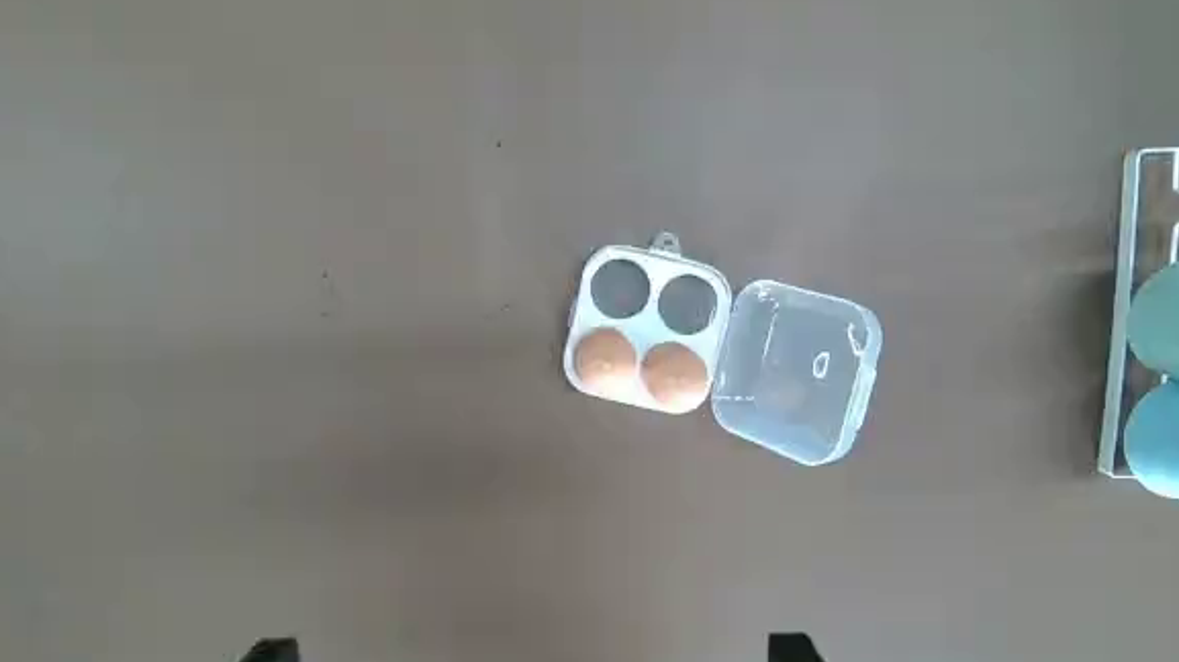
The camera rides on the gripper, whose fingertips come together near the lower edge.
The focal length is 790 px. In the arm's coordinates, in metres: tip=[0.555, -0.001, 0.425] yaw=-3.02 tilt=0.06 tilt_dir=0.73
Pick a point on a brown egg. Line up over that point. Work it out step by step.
Brown egg: at (675, 374)
Where the gripper would land: (600, 362)
Offset right in the picture ≈ 0.049 m
Offset up in the picture ≈ -0.009 m
Picture right, in the arm's axes = (cos(yaw), sin(yaw)) = (cos(-3.02), sin(-3.02)) = (-0.993, -0.121)
Picture up, in the arm's axes = (-sin(yaw), cos(yaw)) = (0.121, -0.993)
Move = offset right × picture right + offset up × picture up = 0.049 × (-0.993, -0.121) + (-0.009) × (0.121, -0.993) = (-0.050, 0.003) m
New position = tip + move = (0.555, -0.001) + (-0.050, 0.003) = (0.505, 0.002) m
Distance to move = √((-0.050)² + 0.003²) = 0.050 m
Lined up before the move (within 0.02 m)? 0.050 ≥ 0.02, so no
